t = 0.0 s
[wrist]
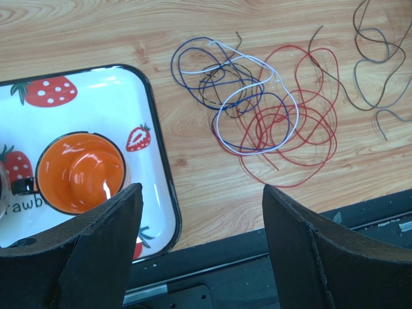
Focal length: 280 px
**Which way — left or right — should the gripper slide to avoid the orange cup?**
right

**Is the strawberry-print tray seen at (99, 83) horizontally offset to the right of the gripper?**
no

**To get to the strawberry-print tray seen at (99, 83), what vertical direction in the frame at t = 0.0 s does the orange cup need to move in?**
up

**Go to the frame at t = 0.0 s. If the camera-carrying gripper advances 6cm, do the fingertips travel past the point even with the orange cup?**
no

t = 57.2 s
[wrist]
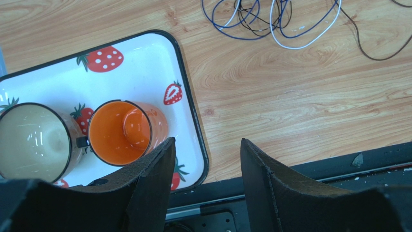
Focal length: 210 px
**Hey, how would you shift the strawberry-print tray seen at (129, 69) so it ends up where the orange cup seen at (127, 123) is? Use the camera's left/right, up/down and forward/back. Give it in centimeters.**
left: 0.1cm; down: 9.1cm; back: 0.5cm

